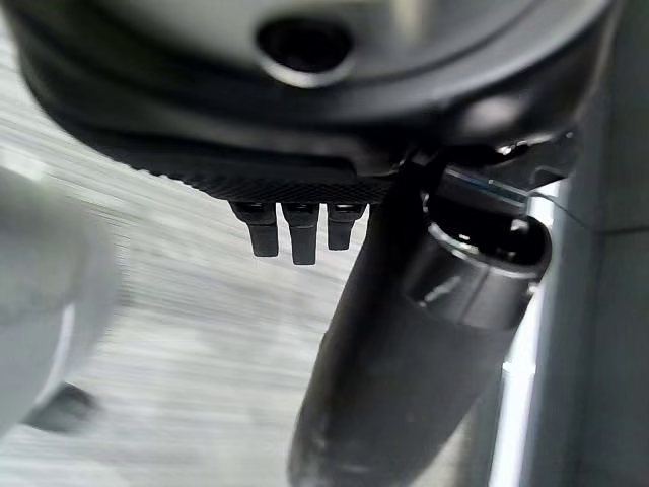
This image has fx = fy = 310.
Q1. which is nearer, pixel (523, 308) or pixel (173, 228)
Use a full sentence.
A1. Depth-wise, of pixel (523, 308) and pixel (173, 228), the nearer is pixel (523, 308).

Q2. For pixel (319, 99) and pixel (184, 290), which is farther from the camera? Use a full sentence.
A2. Looking at pixel (319, 99) and pixel (184, 290), the one further back is pixel (184, 290).

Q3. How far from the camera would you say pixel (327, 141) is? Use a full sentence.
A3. The distance from the camera to pixel (327, 141) comes out to 6.3cm.

